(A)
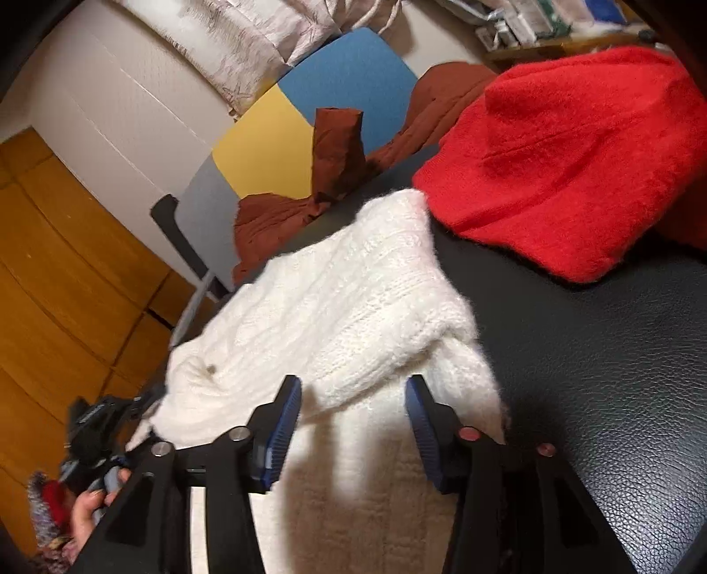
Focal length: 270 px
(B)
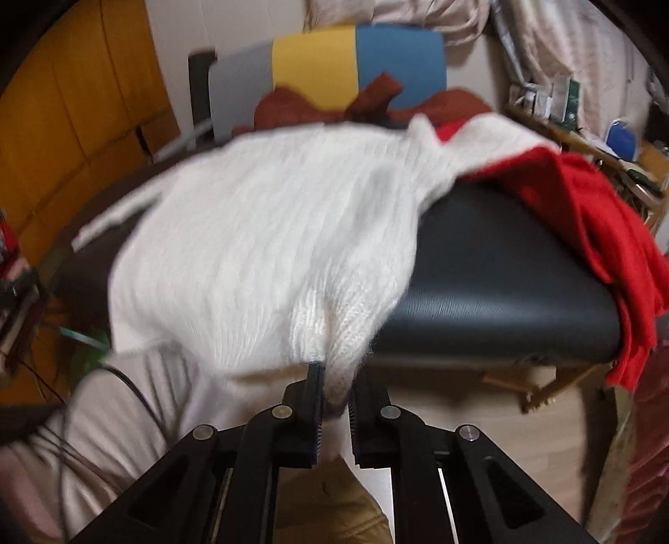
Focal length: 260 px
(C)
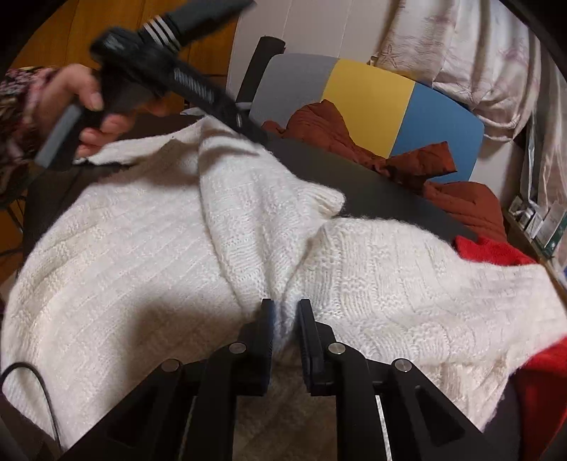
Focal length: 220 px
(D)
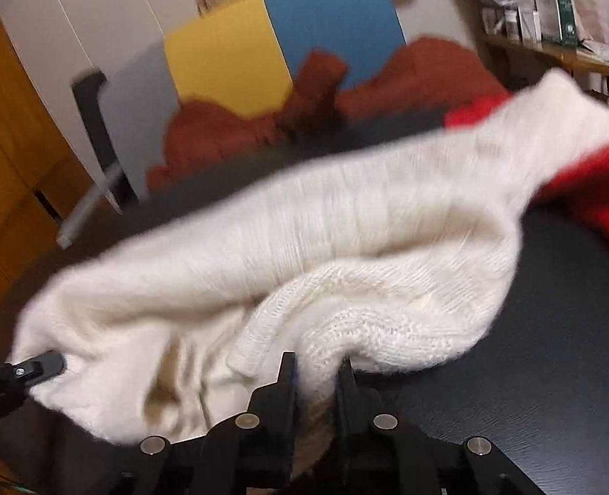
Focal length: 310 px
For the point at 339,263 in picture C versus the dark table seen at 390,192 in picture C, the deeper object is the dark table seen at 390,192 in picture C.
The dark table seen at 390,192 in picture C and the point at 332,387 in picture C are 347 millimetres apart.
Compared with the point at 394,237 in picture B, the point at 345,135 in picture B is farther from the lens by 172 millimetres.
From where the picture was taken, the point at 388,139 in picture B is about 333 millimetres away.
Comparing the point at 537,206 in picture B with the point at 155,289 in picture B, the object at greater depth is the point at 537,206 in picture B.
